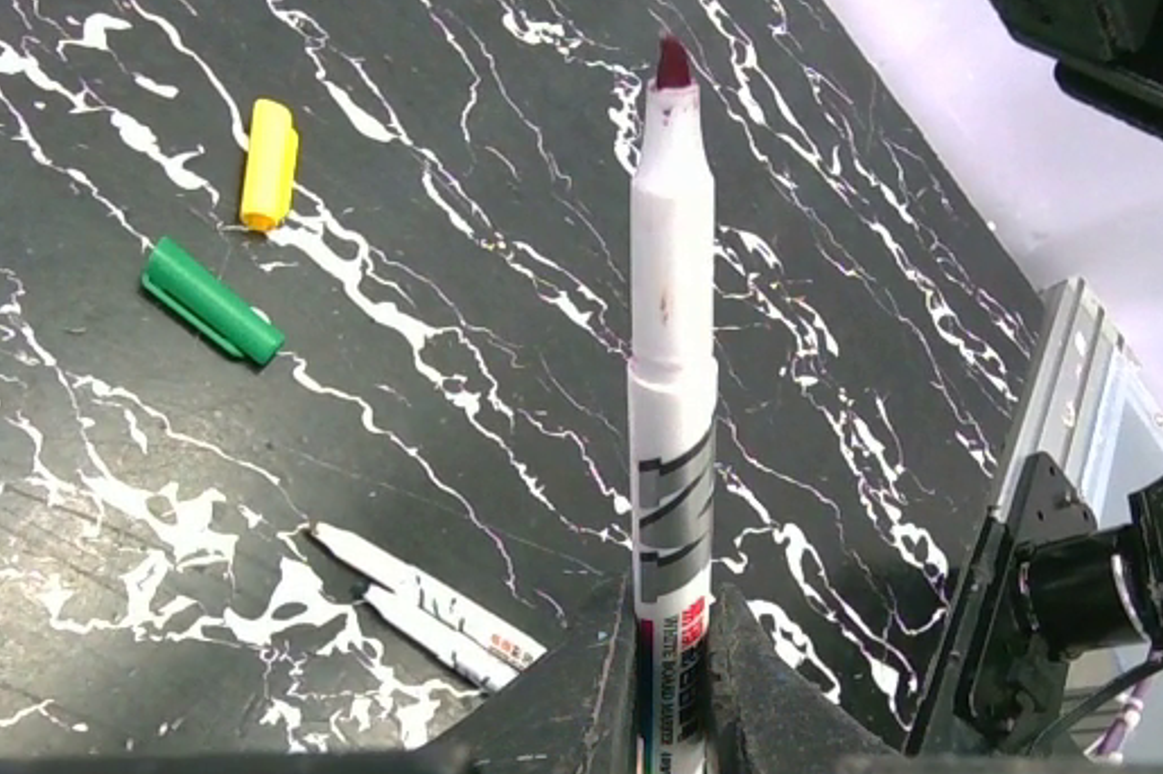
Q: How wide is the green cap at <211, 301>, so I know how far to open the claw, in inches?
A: 0.6
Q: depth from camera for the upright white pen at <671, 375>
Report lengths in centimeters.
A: 9.4
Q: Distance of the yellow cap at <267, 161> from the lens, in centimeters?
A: 27.3
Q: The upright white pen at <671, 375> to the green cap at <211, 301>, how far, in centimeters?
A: 20.8
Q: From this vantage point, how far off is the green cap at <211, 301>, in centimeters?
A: 24.9
